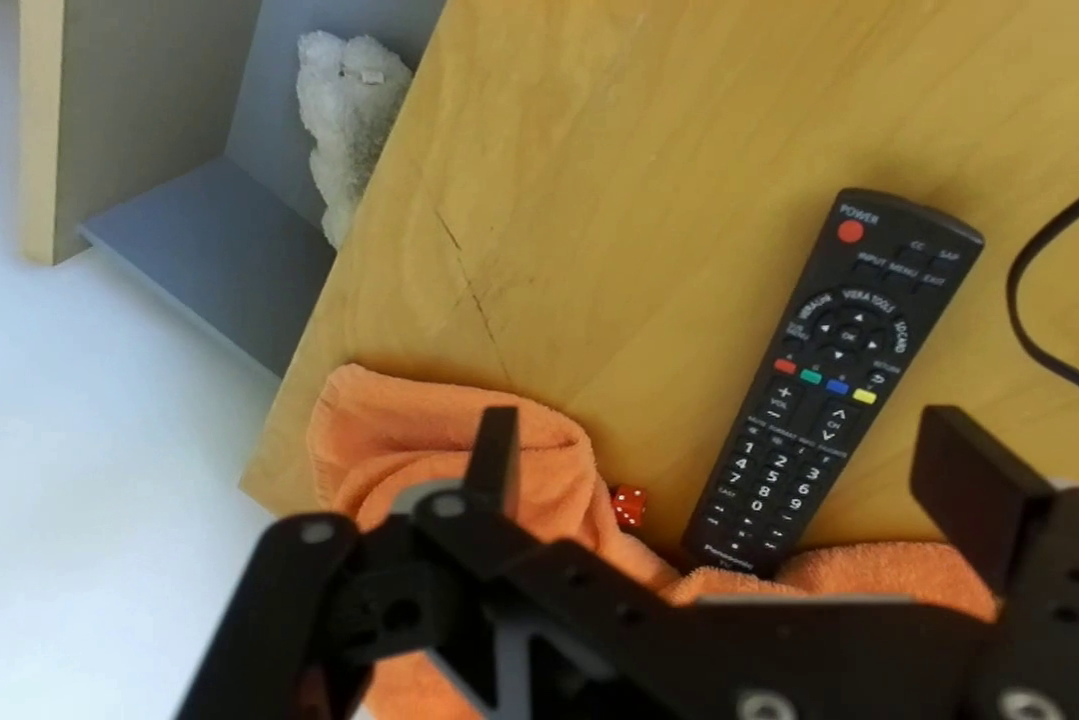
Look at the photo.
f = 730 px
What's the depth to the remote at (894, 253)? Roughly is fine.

Around 25 cm.

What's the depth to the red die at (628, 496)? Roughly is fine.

Around 40 cm.

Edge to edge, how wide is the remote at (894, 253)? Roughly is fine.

5 cm or so.

